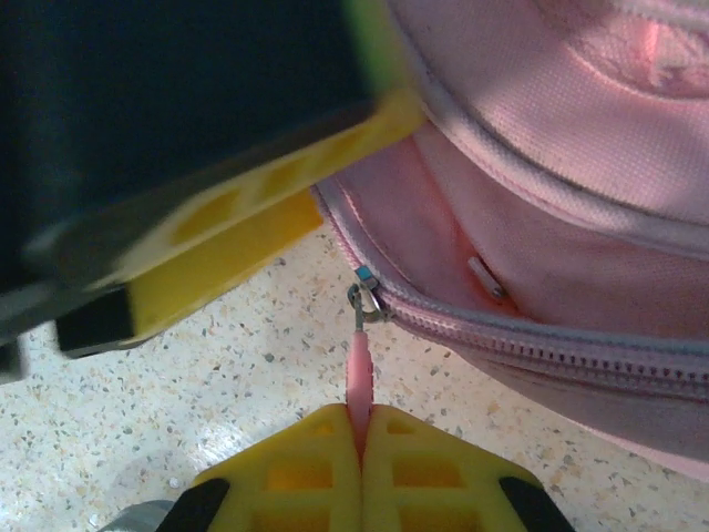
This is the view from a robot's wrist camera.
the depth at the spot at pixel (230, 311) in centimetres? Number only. 17.2
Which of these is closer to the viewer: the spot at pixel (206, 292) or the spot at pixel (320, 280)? spot at pixel (206, 292)
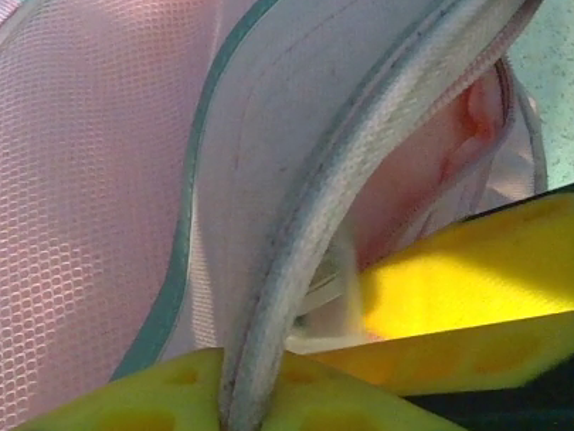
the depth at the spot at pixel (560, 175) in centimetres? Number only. 35.3
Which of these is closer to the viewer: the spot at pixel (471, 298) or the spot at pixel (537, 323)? spot at pixel (537, 323)
